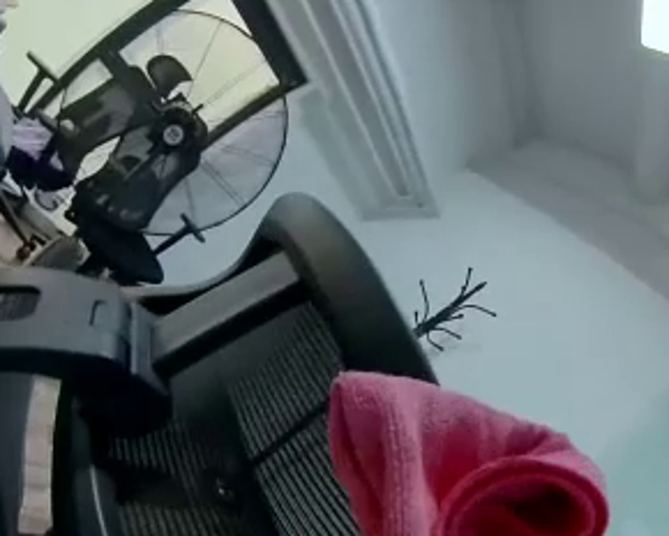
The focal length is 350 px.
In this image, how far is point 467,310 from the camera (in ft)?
6.095

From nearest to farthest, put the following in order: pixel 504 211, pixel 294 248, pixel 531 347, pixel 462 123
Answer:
pixel 294 248 < pixel 531 347 < pixel 504 211 < pixel 462 123

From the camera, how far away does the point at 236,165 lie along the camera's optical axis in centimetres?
145.9

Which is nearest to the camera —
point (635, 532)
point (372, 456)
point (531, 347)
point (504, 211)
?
point (372, 456)

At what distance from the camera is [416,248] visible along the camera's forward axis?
94.47 inches

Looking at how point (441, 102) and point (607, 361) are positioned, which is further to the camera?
point (441, 102)

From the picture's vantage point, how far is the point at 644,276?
1.482m

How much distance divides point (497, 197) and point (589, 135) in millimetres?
937

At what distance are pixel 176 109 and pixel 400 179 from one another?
1.883 m

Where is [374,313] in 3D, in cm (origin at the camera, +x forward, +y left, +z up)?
(14.1, -1.6, -1.8)

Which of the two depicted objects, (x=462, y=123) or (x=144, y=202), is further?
(x=462, y=123)

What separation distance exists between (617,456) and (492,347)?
2.692 ft

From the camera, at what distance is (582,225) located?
6.325 ft

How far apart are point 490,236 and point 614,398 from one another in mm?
1313

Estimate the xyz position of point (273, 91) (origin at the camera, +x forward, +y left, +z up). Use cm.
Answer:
(247.3, 44.5, 119.8)

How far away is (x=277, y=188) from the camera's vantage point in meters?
2.752

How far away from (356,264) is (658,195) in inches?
108.14

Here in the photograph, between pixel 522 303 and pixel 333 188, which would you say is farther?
pixel 333 188

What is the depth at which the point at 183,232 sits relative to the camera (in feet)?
6.609

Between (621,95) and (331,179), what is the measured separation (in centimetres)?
215.1

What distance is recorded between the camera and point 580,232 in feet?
6.208

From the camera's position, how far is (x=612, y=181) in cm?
211.6

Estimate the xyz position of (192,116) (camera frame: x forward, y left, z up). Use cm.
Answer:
(131.2, 51.8, 55.3)
